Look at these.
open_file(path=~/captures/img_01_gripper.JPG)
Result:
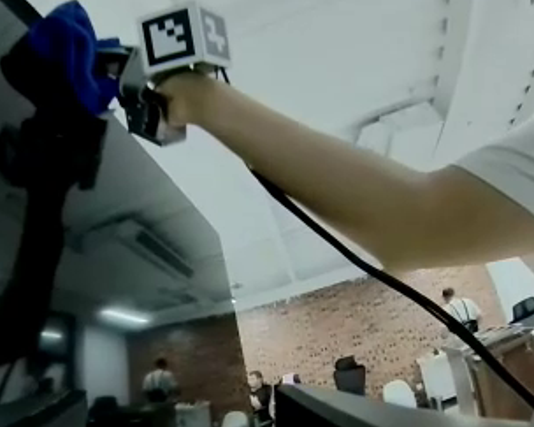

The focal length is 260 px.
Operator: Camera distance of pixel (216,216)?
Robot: approximately 2.87 m
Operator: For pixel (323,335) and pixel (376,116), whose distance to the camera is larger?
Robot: pixel (323,335)
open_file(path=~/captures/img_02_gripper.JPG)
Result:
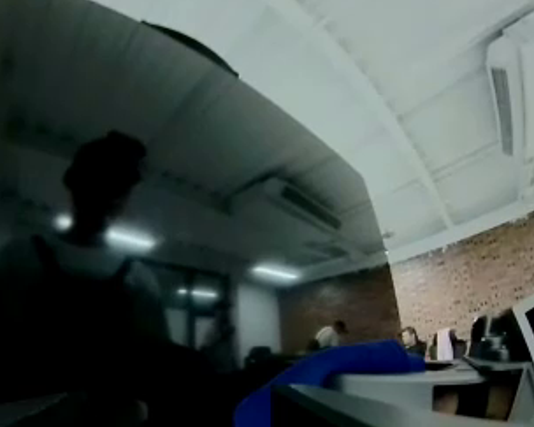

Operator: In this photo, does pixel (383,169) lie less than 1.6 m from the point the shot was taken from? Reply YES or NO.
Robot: NO
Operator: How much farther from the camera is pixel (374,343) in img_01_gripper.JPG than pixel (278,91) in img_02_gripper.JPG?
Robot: 2.37 m
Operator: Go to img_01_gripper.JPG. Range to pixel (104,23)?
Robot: approximately 1.05 m
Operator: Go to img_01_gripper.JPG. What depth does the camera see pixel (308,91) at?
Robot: approximately 1.91 m
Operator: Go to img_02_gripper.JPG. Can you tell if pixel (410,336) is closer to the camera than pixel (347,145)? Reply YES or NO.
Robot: NO
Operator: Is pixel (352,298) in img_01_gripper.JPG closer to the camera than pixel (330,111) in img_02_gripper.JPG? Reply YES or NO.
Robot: NO
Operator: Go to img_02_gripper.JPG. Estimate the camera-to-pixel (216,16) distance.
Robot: approximately 1.38 m
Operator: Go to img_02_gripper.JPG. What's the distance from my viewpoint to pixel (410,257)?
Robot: approximately 4.73 m
